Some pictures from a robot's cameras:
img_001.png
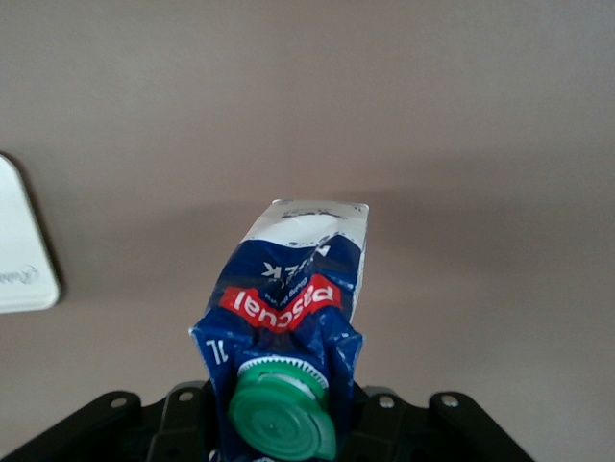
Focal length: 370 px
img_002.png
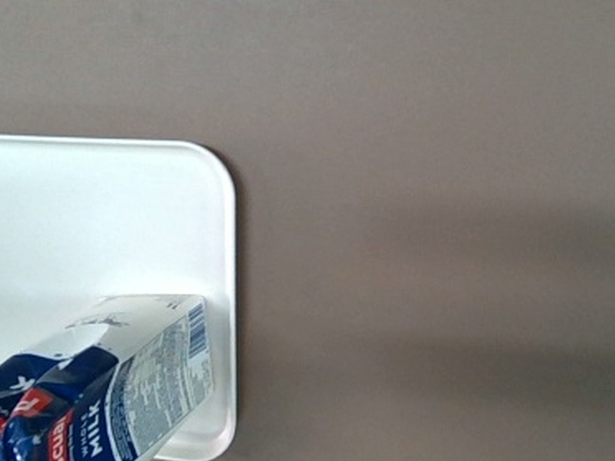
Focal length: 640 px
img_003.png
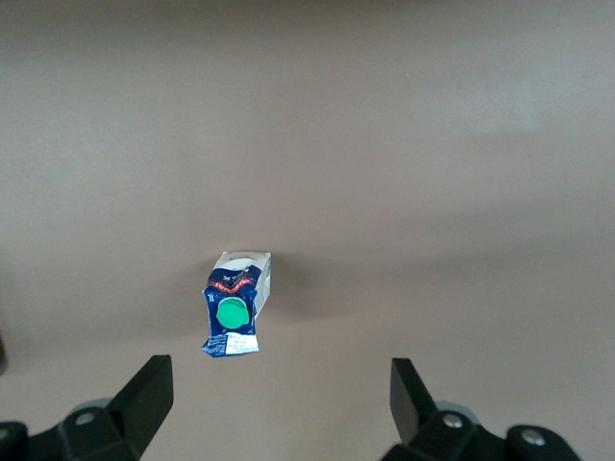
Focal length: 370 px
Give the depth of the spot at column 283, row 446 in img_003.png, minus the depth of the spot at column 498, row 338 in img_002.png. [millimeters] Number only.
260
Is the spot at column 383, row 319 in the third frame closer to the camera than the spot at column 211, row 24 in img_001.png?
No.
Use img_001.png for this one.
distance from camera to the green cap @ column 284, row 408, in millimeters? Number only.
102
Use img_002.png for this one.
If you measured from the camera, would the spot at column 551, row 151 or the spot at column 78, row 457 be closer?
spot at column 78, row 457
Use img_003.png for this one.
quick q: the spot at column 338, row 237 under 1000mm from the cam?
Yes.
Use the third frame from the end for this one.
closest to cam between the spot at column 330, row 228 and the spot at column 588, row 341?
spot at column 330, row 228
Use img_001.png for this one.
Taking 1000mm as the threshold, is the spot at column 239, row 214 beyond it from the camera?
No.
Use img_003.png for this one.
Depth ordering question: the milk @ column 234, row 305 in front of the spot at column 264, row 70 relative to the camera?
Yes.
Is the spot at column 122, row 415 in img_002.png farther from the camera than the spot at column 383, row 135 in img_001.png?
No.
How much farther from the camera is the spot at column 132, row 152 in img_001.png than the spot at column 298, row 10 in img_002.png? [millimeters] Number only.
86
